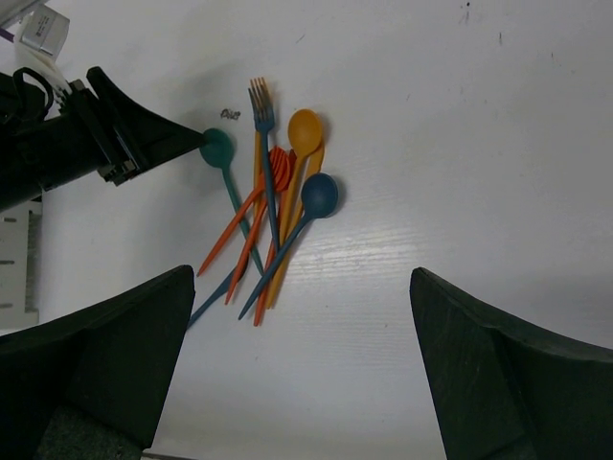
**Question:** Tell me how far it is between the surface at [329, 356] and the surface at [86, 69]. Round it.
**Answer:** 55 centimetres

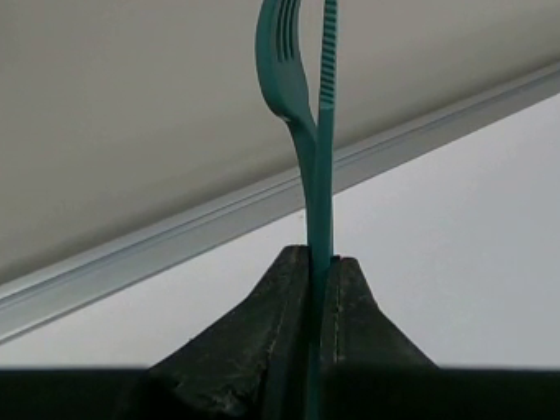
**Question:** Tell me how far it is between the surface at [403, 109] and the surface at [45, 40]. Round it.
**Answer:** 31 centimetres

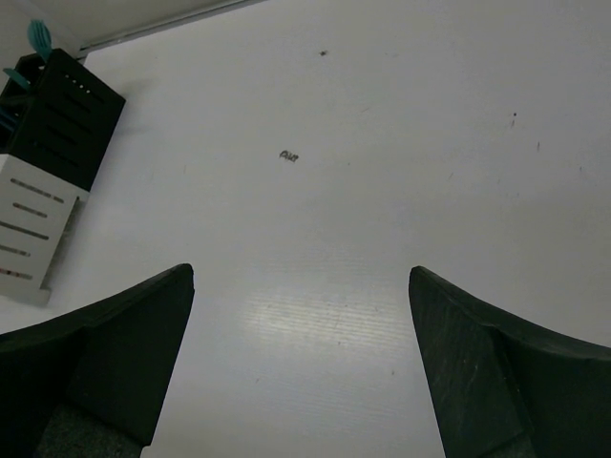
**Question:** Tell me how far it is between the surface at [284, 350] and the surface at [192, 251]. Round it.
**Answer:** 19 centimetres

